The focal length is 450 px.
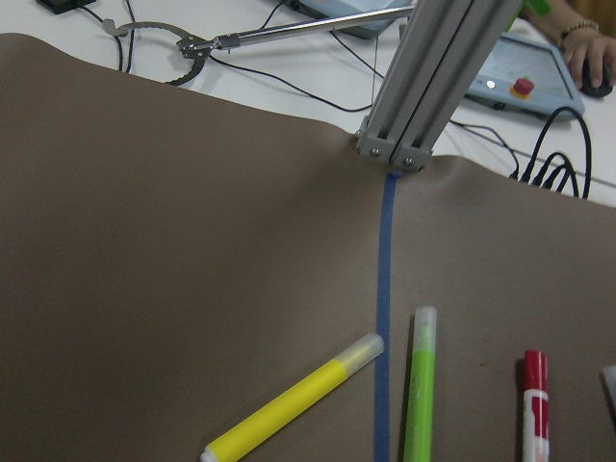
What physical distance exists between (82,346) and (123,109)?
218mm

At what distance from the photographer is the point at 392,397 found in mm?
294

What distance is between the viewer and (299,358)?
0.295 m

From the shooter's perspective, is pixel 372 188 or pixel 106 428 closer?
pixel 106 428

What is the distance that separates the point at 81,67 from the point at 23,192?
0.154 metres

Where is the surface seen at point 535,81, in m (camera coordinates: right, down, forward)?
(0.386, -0.257, 0.756)

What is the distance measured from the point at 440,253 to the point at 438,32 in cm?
17.3

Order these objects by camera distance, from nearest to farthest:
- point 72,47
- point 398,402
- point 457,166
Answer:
point 398,402 < point 457,166 < point 72,47

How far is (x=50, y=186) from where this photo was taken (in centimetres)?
32.9

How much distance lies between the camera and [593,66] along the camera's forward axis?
82.2 centimetres

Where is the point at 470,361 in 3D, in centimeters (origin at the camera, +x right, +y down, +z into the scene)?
(11.7, 9.3, 32.2)

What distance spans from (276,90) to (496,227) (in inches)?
14.44

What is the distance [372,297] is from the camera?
1.101 feet

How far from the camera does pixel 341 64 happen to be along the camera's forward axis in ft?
2.330

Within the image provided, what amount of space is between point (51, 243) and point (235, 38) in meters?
0.437

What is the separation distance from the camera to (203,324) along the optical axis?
0.293 meters

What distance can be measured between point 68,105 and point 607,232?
517mm

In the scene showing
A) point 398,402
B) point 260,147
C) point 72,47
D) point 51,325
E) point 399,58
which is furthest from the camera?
point 72,47

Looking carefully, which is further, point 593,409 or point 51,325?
point 593,409

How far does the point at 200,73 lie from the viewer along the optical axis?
0.615 meters

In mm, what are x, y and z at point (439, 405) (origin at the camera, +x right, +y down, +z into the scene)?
(88, 115, 298)

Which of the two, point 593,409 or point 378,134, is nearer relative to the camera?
point 593,409

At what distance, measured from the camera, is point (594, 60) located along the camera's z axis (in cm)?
82.3
